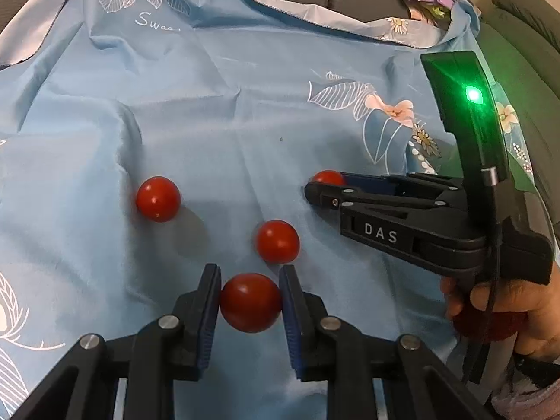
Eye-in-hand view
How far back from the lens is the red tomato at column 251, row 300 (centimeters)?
about 10.3 cm
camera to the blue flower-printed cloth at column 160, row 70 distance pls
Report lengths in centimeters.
about 23.5 cm
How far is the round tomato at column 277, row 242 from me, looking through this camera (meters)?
about 0.166 m
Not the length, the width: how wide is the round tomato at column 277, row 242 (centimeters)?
about 2.9 cm
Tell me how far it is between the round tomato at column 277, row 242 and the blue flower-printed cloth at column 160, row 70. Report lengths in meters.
about 0.208 m
